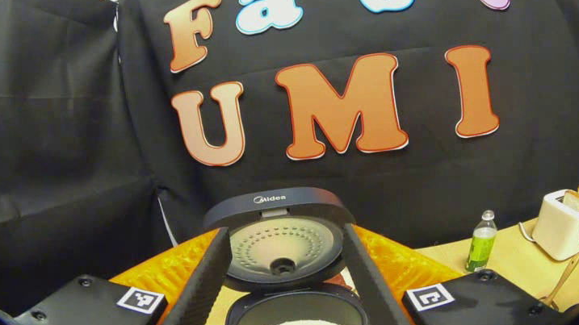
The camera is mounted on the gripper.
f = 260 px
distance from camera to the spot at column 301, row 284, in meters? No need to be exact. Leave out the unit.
0.42
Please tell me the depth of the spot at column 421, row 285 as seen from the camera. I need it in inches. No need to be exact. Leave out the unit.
3
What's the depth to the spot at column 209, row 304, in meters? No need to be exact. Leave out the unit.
0.11
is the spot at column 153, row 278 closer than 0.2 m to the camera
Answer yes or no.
yes
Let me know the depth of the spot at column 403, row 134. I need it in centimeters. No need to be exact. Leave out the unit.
69
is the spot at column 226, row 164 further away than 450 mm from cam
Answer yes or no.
yes
